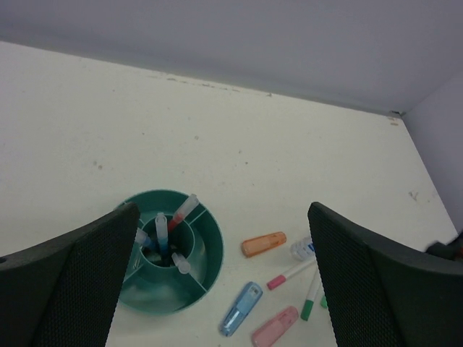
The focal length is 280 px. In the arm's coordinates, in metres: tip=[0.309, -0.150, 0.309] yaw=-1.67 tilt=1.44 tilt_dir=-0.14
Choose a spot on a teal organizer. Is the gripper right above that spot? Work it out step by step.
Teal organizer: pixel (155, 289)
Spot straight below the gripper: (158, 305)
Offset right in the image: about -0.007 m
Offset up in the image: about 0.018 m
Image right, in the arm's axes = (cos(yaw), sin(yaw)) = (cos(-1.67), sin(-1.67)) = (-0.099, -0.995)
Image up, in the arm's axes = (-sin(yaw), cos(yaw)) = (0.995, -0.099)
Move = offset right * image right + offset up * image up = -0.007 * (-0.099, -0.995) + 0.018 * (0.995, -0.099) = (0.019, 0.005) m
New position = tip + move = (0.309, -0.150) + (0.019, 0.005) = (0.328, -0.145) m
Distance to move = sqrt(0.019^2 + 0.005^2) = 0.01965 m
Lined up (within 0.02 m)? 0.01965 < 0.02, so yes
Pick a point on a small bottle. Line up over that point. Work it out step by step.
Small bottle: pixel (302, 249)
Spot straight below the gripper: (158, 305)
Offset right in the image: about 0.217 m
Offset up in the image: about 0.093 m
Image right, in the arm's axes = (cos(yaw), sin(yaw)) = (cos(-1.67), sin(-1.67)) = (-0.099, -0.995)
Image up, in the arm's axes = (-sin(yaw), cos(yaw)) = (0.995, -0.099)
Move = offset right * image right + offset up * image up = 0.217 * (-0.099, -0.995) + 0.093 * (0.995, -0.099) = (0.071, -0.225) m
New position = tip + move = (0.309, -0.150) + (0.071, -0.225) = (0.380, -0.375) m
Distance to move = sqrt(0.071^2 + (-0.225)^2) = 0.236 m
Lined up to begin with (within 0.02 m)? 0.236 >= 0.02, so no
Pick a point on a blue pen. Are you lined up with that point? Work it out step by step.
Blue pen: pixel (249, 296)
Spot straight below the gripper: (158, 305)
Offset right in the image: about 0.132 m
Offset up in the image: about 0.021 m
Image right, in the arm's axes = (cos(yaw), sin(yaw)) = (cos(-1.67), sin(-1.67)) = (-0.099, -0.995)
Image up, in the arm's axes = (-sin(yaw), cos(yaw)) = (0.995, -0.099)
Move = offset right * image right + offset up * image up = 0.132 * (-0.099, -0.995) + 0.021 * (0.995, -0.099) = (0.008, -0.133) m
New position = tip + move = (0.309, -0.150) + (0.008, -0.133) = (0.317, -0.283) m
Distance to move = sqrt(0.008^2 + (-0.133)^2) = 0.133 m
Lined up (within 0.02 m)? 0.133 >= 0.02, so no
